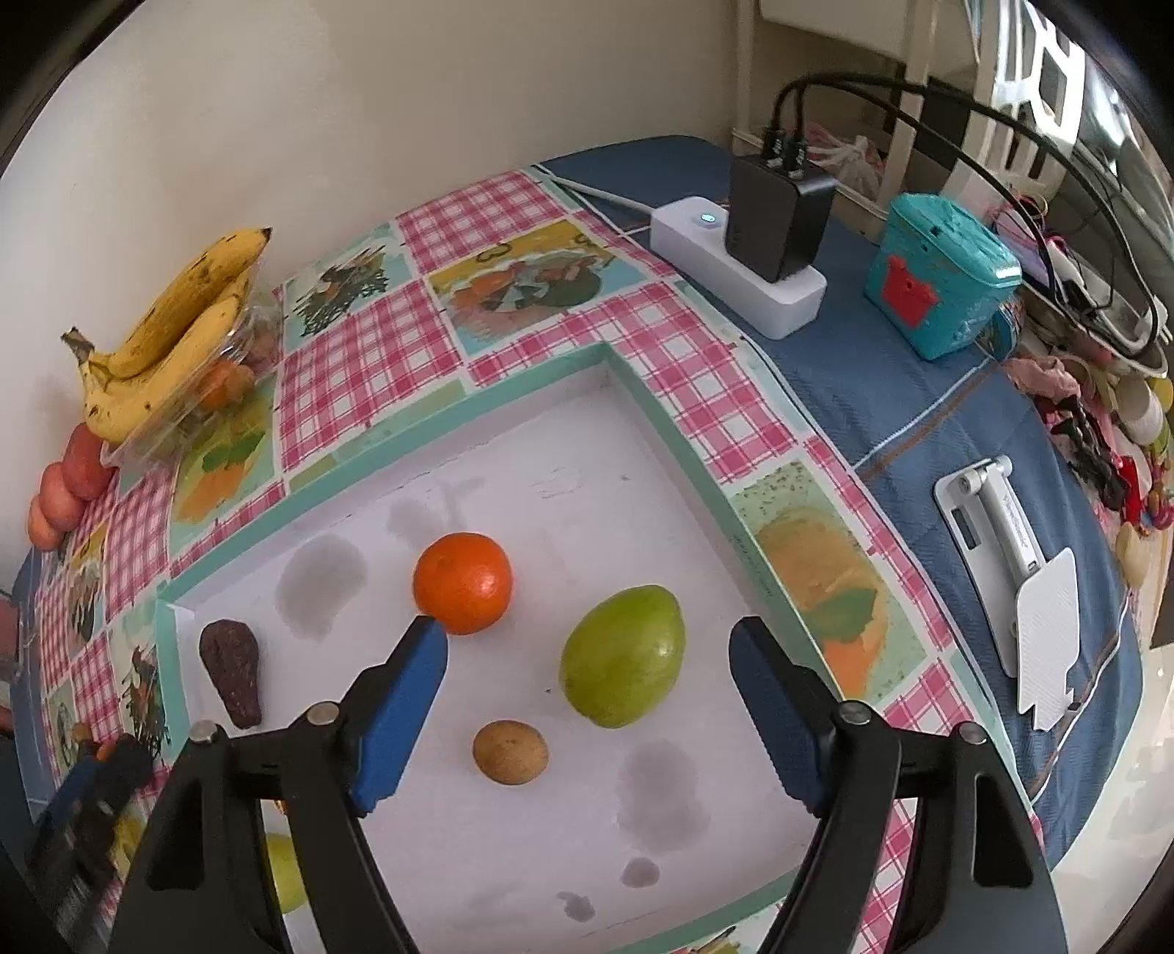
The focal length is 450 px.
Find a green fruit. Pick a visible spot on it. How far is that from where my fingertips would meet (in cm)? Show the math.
Where the fingertips would meet: pixel (588, 628), depth ≈ 12.9 cm
Green fruit: pixel (621, 657), depth ≈ 13.5 cm
Ahead = object depth - fingertip depth = 13.5 - 12.9 = 0.6 cm
Right of the fingertips ≈ 1.0 cm
Down from the fingertips ≈ 1.2 cm
Total distance = sqrt(ahead^2 + right^2 + down^2) = sqrt(0.6^2 + 1.0^2 + 1.2^2) = 1.7 cm
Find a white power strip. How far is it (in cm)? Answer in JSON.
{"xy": [690, 227], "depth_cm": 23.5}
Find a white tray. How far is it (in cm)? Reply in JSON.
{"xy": [564, 475], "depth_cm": 20.0}
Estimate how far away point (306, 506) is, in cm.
18.8
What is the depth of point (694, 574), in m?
0.18
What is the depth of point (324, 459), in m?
0.22
